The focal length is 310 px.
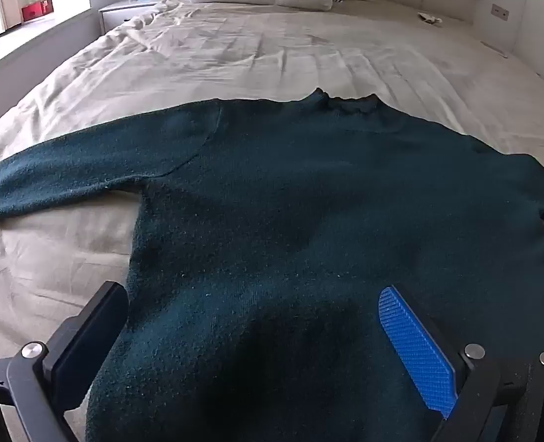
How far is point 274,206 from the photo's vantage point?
27.9cm

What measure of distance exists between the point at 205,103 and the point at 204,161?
10.8 centimetres

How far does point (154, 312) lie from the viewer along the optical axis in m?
0.200

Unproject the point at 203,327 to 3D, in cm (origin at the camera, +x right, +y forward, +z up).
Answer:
(-4.4, 19.0, -7.1)

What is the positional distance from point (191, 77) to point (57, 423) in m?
0.518

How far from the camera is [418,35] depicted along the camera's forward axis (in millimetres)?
886

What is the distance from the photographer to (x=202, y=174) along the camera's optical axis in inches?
11.57

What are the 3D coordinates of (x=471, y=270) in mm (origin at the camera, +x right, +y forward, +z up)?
(192, 246, -52)

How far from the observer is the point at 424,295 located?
0.751 feet

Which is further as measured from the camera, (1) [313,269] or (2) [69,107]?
(2) [69,107]

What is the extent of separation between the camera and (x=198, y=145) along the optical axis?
1.065 feet

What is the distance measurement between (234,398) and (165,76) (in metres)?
0.493

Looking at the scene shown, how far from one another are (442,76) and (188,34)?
638 millimetres

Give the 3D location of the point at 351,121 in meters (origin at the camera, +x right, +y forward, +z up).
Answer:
(0.110, 0.393, 0.134)

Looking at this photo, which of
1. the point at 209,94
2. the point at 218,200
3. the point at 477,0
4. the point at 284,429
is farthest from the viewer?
the point at 477,0

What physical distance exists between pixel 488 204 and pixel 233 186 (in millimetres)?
301

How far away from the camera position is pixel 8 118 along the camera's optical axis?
36.5 cm

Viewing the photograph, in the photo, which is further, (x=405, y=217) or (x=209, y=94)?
(x=209, y=94)

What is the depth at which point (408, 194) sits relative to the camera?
1.006ft

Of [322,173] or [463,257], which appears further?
[322,173]

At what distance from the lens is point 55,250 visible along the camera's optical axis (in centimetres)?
22.8

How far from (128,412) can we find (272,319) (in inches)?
4.54

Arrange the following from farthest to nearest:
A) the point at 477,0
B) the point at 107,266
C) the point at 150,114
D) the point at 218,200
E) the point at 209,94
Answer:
the point at 477,0 > the point at 209,94 > the point at 150,114 > the point at 218,200 > the point at 107,266
